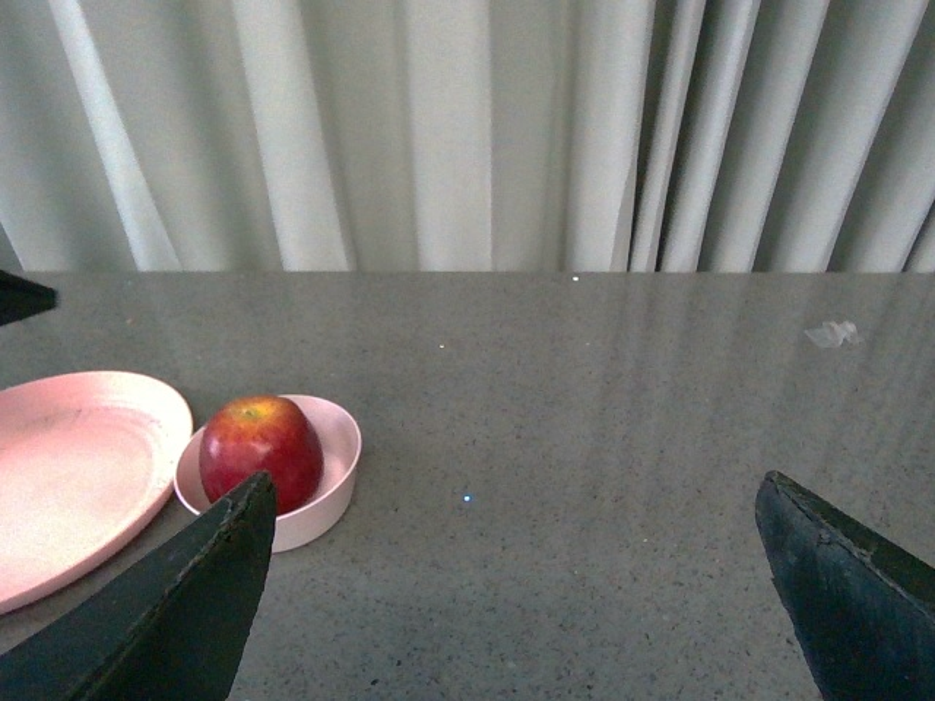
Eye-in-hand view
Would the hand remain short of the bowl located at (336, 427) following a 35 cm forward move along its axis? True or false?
false
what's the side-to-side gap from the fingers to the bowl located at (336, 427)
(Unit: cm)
Roughly 10.3 cm left for the bowl located at (336, 427).
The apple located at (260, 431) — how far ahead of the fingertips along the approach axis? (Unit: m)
Something like 0.207 m.
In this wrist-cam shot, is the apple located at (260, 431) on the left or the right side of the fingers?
Left, no doubt.
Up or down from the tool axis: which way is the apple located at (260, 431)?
In the tool frame, the vertical direction toward the apple located at (260, 431) is down.
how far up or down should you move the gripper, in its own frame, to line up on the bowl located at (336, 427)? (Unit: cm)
For the arm to point straight at the bowl located at (336, 427), its up/down shift in the end effector's frame is 18.4 cm down.
